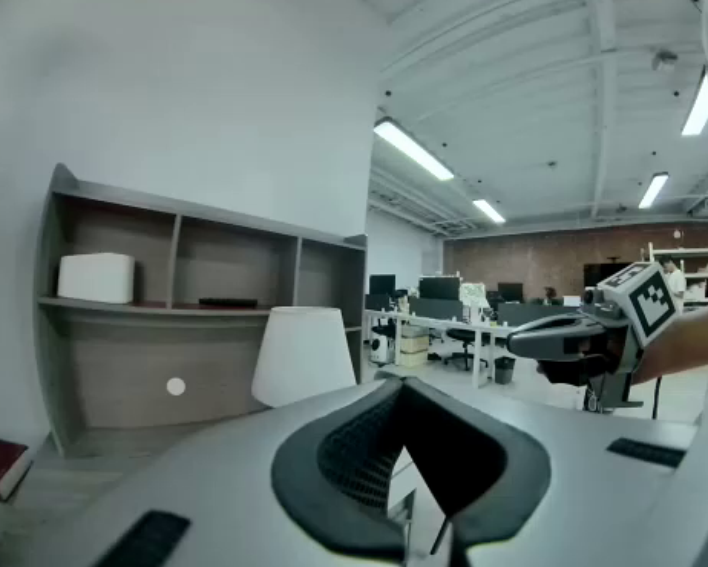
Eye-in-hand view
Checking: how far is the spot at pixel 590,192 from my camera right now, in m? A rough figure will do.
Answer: Close to 2.64 m.
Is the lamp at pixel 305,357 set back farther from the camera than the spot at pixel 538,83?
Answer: no
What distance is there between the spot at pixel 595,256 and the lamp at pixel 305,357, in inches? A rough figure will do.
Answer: Approximately 225 in.
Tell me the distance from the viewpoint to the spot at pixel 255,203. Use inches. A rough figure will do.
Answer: 29 in or so.
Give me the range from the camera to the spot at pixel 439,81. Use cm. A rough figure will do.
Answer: 158 cm.
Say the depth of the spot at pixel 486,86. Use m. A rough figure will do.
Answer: The spot at pixel 486,86 sits about 1.48 m away.
